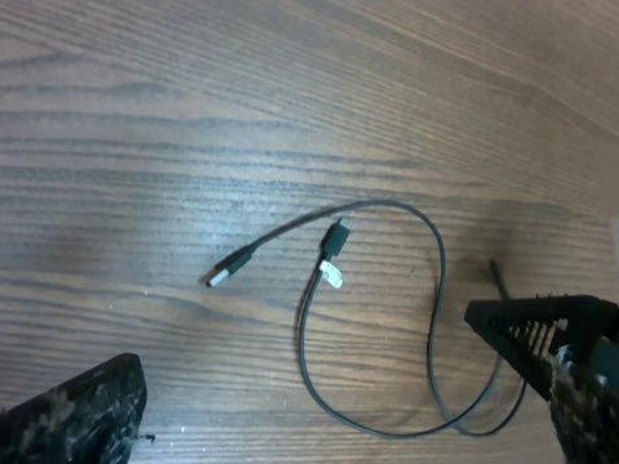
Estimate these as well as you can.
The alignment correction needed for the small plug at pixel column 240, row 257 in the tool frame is 7.3 centimetres left and 6.0 centimetres down.
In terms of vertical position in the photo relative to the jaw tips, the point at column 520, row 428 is further down.
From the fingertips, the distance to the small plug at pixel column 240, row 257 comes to 18.8 centimetres.
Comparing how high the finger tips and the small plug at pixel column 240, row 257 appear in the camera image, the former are lower.
